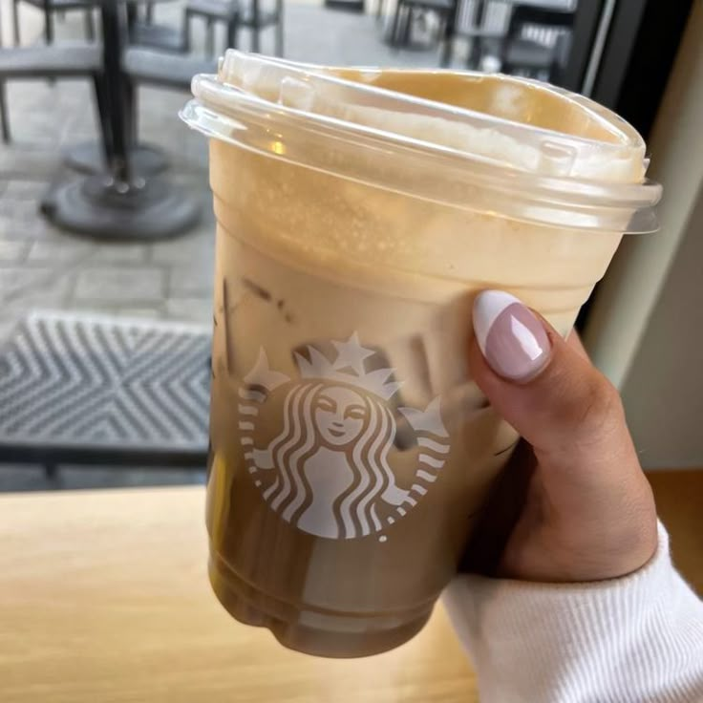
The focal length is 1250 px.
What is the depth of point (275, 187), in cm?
25.8
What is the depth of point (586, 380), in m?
0.28
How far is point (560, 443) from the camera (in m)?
0.28
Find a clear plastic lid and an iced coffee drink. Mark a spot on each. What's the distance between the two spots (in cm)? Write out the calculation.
Clear plastic lid: pixel (437, 138), depth ≈ 25.0 cm
Iced coffee drink: pixel (379, 319), depth ≈ 25.9 cm
Difference in the image plane ≈ 3.8 cm
Depth difference = 25.9 − 25.0 = 0.9 cm
Total distance = √(difference in the image plane² + depth difference²) = √(3.8² + 0.9²) = 3.9 cm
